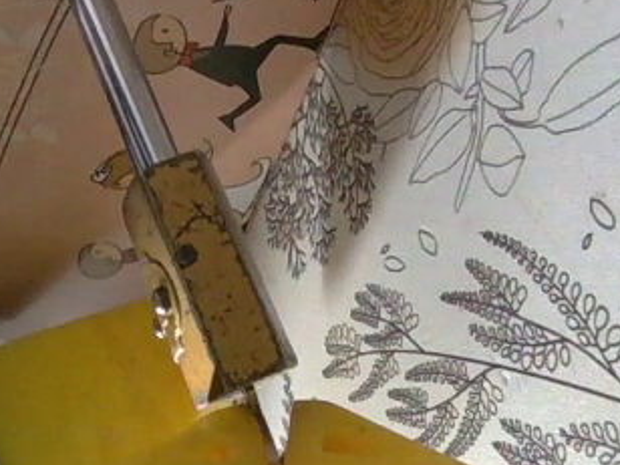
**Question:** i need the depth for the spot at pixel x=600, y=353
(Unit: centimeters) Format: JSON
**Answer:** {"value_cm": 9.6}

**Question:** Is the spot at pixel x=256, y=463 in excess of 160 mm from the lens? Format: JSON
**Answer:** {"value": false}

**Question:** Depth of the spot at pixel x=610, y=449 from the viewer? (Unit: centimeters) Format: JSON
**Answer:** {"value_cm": 9.5}

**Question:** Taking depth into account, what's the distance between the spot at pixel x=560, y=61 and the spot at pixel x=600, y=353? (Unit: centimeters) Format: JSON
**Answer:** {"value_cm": 3.6}

